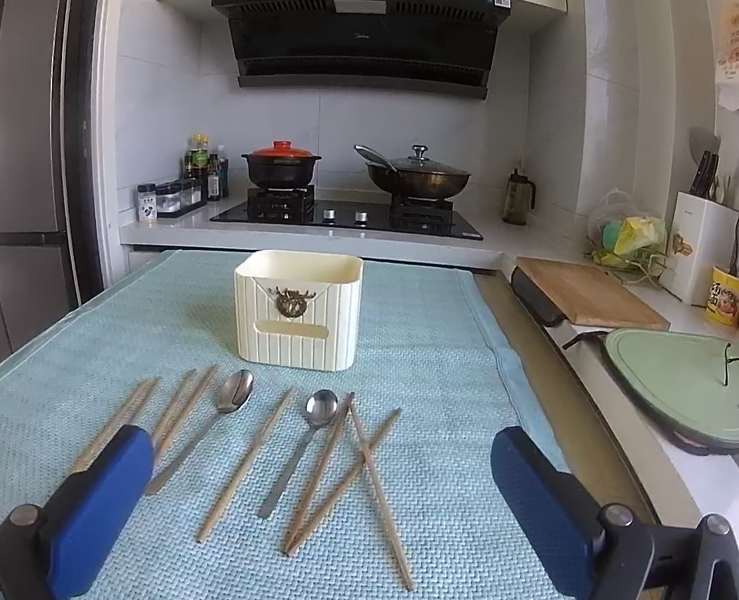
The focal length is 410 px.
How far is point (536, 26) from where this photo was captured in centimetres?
110.2

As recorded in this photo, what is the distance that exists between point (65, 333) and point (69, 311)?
2.046ft

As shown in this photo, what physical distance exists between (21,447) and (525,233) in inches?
51.88

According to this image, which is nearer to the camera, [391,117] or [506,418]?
[506,418]

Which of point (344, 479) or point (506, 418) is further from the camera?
point (506, 418)

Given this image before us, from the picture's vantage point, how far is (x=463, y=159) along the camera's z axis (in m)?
1.44

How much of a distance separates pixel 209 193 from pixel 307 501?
130.9cm

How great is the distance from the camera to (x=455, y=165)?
144.8 centimetres

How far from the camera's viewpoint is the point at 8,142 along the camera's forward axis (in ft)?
2.69

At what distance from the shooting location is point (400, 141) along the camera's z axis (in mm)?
1427

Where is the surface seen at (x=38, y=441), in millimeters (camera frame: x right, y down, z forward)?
(-356, 157, 319)

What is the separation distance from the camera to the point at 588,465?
1.285ft

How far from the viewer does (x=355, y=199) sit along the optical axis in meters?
1.50

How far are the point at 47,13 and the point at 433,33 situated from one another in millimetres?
1202

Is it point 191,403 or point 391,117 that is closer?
point 191,403

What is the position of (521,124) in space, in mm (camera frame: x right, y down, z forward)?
(591, -657, 1376)

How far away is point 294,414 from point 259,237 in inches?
24.84

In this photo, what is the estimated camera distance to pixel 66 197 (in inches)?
34.39

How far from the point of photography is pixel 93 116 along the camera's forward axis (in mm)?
795

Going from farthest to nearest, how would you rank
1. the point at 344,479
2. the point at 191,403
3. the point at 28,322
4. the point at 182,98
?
1. the point at 182,98
2. the point at 28,322
3. the point at 191,403
4. the point at 344,479

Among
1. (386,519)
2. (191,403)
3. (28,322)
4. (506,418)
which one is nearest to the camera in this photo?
(386,519)

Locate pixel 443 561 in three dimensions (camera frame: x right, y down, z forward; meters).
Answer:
(0.066, 0.209, 0.280)

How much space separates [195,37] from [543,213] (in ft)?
4.59
